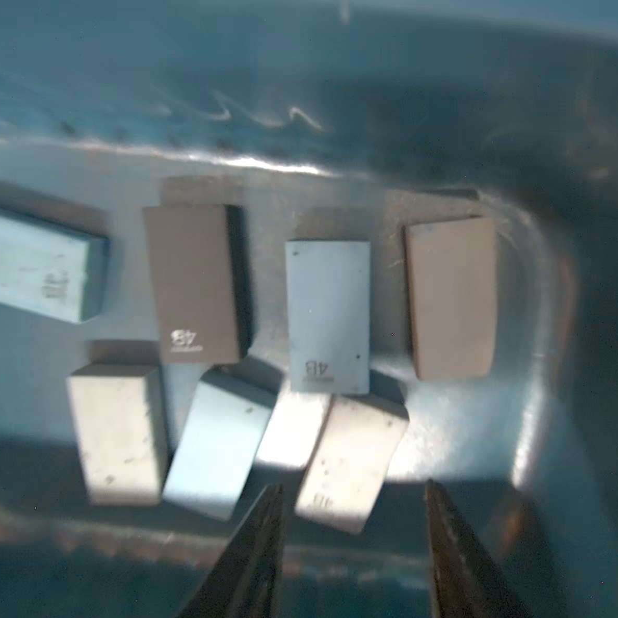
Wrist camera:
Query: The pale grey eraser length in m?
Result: around 0.05 m
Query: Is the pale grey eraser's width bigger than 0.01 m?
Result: yes
